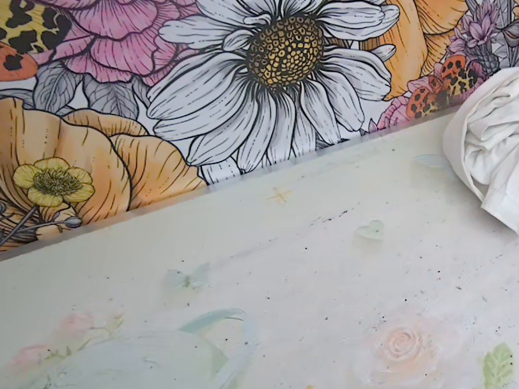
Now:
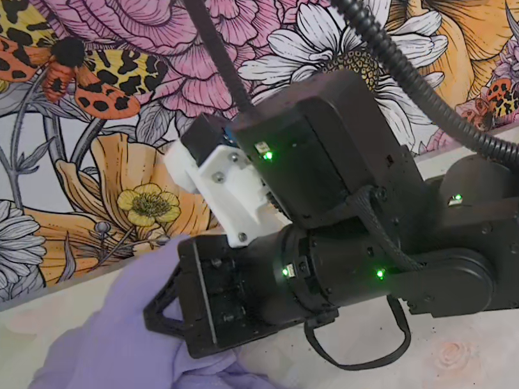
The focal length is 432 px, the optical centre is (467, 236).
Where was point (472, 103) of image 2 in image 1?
[425, 79]
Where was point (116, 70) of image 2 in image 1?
[4, 23]
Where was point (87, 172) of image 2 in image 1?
out of view
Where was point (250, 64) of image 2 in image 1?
[173, 24]
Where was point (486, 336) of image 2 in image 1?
[439, 325]
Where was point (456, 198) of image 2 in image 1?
moved
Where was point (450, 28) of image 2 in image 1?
out of view
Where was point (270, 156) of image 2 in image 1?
moved
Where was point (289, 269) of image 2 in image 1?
moved
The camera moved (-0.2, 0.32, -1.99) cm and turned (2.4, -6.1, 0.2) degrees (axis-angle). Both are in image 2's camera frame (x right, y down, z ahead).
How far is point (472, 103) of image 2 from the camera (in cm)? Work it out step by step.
Match in image 1: (425, 79)
Lens distortion: small, but non-square pixels can throw off triangulation
Estimated depth ≈ 74.9 cm
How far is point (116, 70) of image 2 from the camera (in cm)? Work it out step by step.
Match in image 1: (4, 23)
Lens distortion: small, but non-square pixels can throw off triangulation
Estimated depth ≈ 45.9 cm
